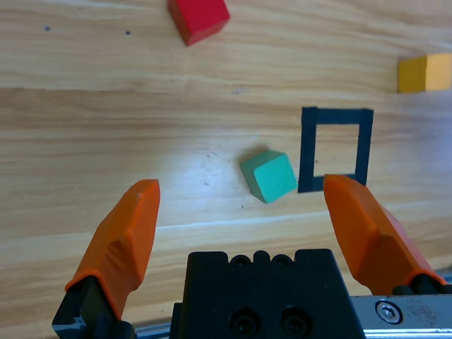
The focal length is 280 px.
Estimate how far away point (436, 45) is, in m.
0.357
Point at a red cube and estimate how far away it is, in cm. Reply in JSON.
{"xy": [198, 18], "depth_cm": 23.6}
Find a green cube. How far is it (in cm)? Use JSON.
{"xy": [268, 176], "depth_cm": 28.0}
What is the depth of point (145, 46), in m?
0.266
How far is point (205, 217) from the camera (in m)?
0.312
